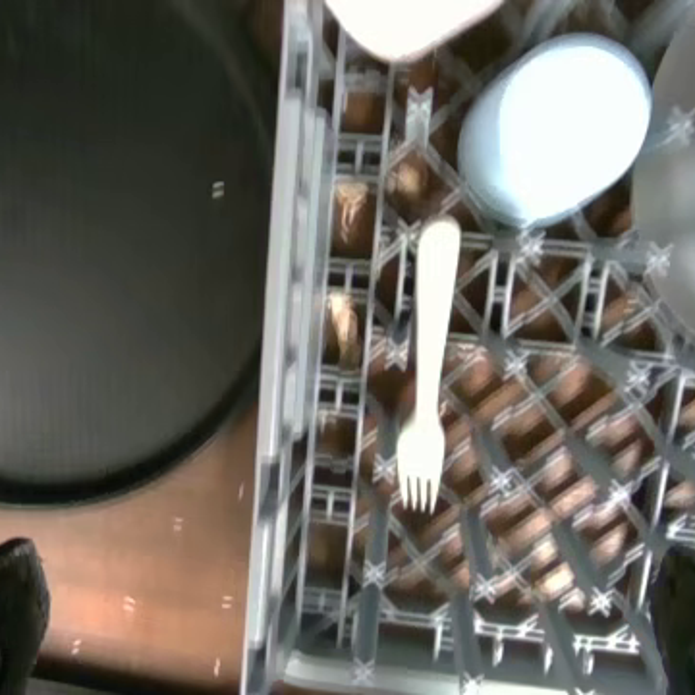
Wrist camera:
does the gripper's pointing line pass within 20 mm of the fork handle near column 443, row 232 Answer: no
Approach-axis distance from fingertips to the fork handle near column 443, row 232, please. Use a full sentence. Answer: Along the gripper's pointing direction, the fork handle near column 443, row 232 lies ahead of the fingertips by 24.7 cm.
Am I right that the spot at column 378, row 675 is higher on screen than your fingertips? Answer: No.
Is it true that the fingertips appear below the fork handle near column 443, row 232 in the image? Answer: Yes.
